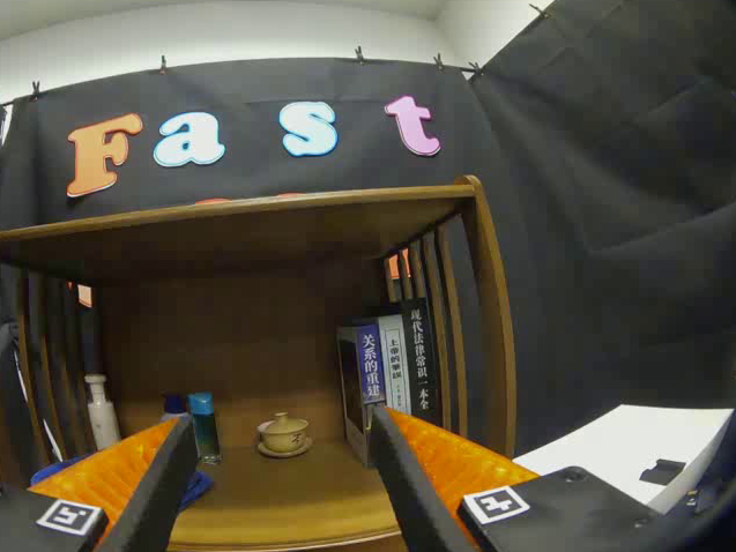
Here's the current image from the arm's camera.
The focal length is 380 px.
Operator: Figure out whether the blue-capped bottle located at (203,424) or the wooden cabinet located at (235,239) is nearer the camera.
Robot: The wooden cabinet
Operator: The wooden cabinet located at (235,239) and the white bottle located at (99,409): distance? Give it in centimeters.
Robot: About 41.5 cm
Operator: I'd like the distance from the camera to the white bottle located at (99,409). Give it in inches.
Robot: About 18.7 in
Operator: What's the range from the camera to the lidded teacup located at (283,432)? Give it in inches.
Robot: About 22.4 in
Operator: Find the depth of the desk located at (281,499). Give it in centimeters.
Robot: About 42.2 cm
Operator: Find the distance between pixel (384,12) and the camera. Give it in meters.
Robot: About 2.103 m
